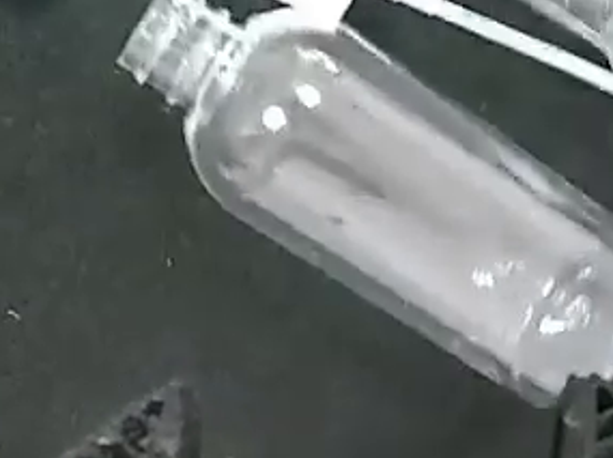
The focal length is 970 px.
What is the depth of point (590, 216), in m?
0.204
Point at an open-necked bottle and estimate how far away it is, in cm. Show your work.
Position in the image: (420, 201)
Edge pixels: (330, 274), (446, 101)
Span in pixels = sqrt((446 - 330)**2 + (274 - 101)**2) = 208 px
Physical span ~ 4.2 cm
Distance = focal length * physical span / span in pixels = 970 * 4.2 / 208 = 19.6 cm
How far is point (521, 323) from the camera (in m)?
0.203
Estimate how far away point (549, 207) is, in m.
0.199
